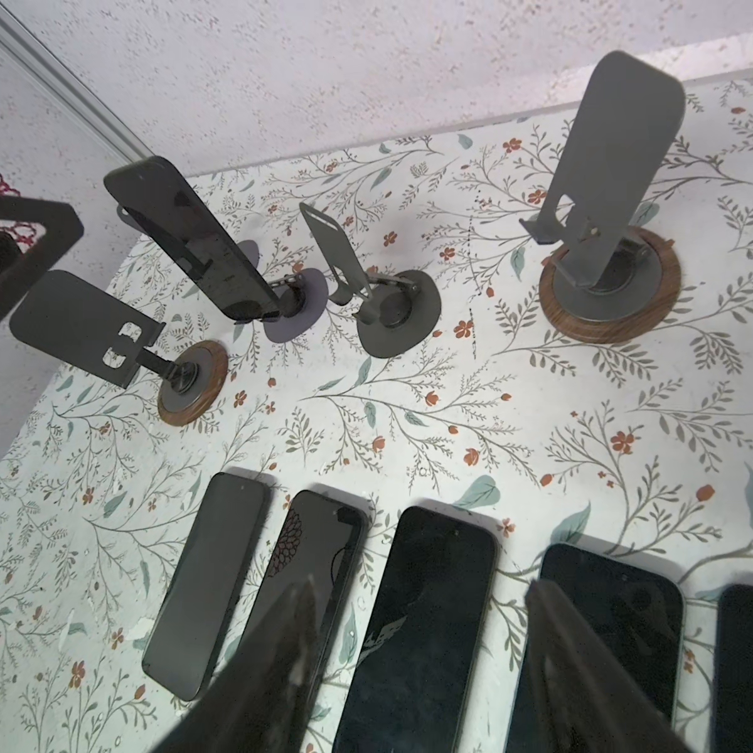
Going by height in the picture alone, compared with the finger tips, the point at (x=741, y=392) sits higher.
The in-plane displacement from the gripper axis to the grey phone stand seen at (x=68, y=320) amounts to 313mm to the left and 48mm down.
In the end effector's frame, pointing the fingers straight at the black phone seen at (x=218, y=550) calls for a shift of 164mm to the left and 195mm down.
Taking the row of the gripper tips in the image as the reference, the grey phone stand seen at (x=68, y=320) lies above it.
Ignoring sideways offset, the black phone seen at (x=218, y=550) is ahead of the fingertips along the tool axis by 185mm.
